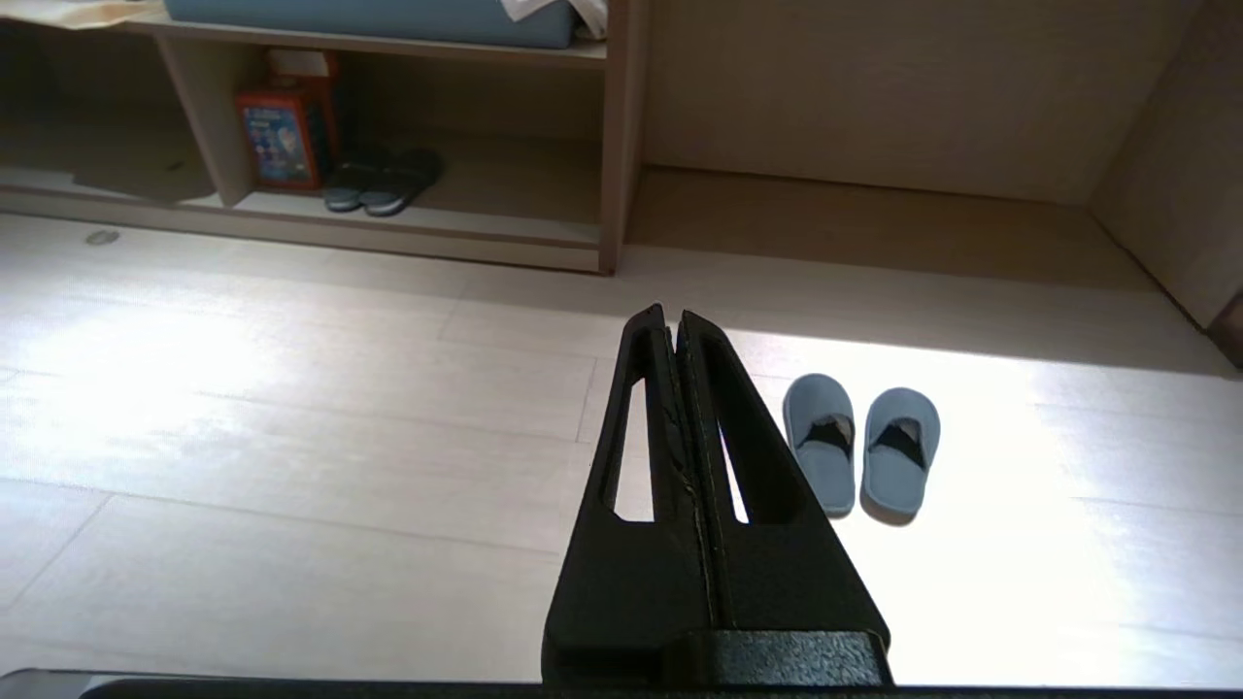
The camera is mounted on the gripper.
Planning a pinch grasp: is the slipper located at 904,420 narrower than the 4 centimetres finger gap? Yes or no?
no
